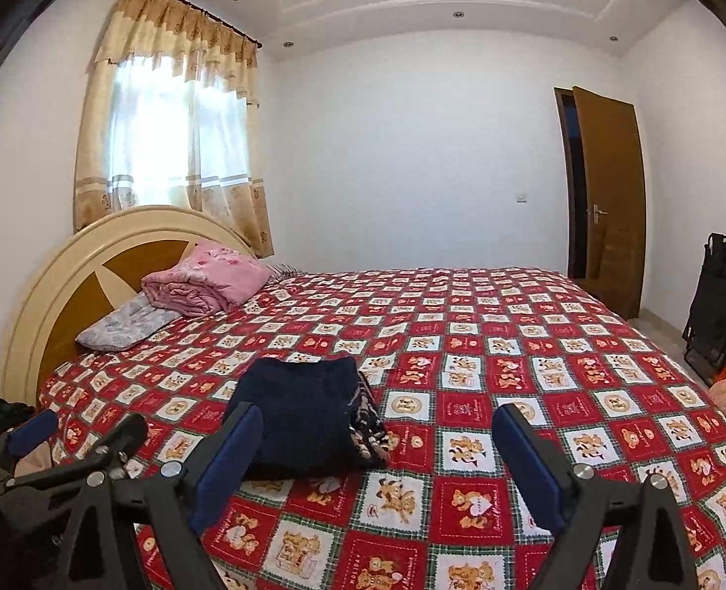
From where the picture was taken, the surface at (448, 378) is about 56.5 cm away.
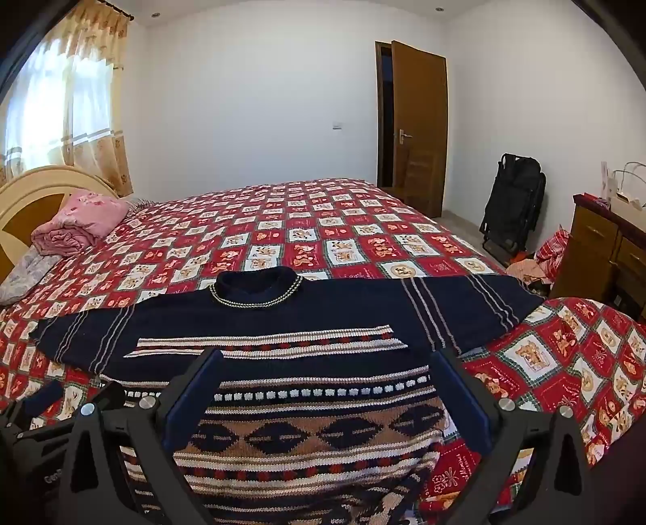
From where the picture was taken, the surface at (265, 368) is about 29.4 cm away.
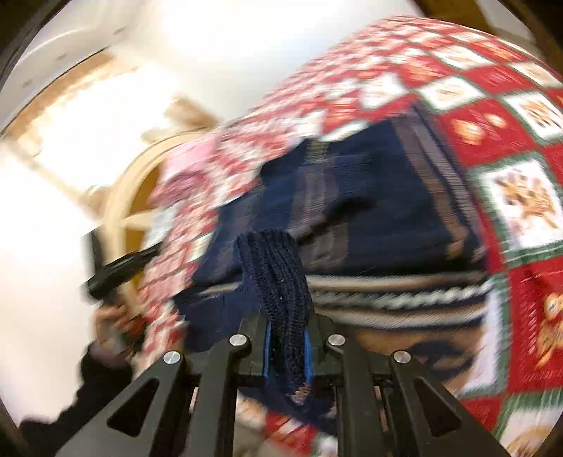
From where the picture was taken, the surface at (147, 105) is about 146.4 cm away.
